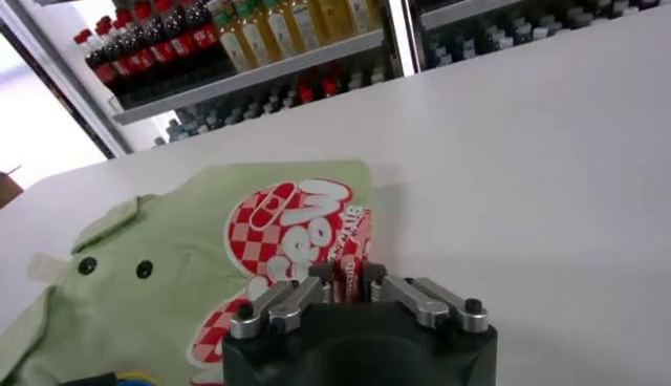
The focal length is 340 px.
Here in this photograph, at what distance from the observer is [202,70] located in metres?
1.02

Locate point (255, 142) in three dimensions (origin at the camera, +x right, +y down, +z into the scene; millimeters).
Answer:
(-104, -65, 424)

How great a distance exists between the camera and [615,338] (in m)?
0.15

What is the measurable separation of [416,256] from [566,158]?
12.9 cm

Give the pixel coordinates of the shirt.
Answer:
(157,267)

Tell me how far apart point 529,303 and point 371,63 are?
107.8 centimetres

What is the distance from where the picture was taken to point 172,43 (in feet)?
3.17

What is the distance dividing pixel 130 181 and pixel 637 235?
0.52 meters

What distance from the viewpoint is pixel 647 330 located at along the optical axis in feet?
0.48

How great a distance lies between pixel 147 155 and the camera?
50.1 cm

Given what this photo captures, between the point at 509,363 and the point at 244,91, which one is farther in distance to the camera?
the point at 244,91

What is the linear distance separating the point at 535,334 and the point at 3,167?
3.00 m

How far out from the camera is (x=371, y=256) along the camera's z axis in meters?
0.23

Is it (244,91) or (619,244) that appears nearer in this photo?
(619,244)

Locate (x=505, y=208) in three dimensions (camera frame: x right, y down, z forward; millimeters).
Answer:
(109, 9, 223)

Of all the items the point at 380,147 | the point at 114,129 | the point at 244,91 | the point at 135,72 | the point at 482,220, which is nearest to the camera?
the point at 482,220

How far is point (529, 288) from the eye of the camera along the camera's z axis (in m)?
0.18

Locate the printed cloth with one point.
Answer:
[349,267]

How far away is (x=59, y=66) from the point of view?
1.70 metres
